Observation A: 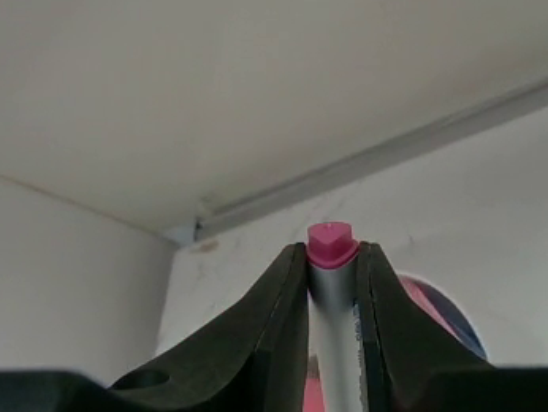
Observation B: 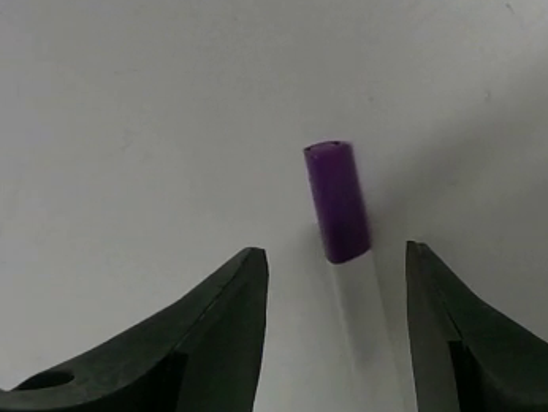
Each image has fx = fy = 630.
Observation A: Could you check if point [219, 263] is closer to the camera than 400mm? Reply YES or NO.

NO

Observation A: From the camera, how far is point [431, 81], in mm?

around 420mm

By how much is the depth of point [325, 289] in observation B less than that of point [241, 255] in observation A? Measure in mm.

375mm

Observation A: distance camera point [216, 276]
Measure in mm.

around 573mm

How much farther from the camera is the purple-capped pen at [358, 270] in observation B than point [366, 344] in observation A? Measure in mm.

86mm

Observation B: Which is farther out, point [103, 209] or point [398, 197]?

point [103, 209]

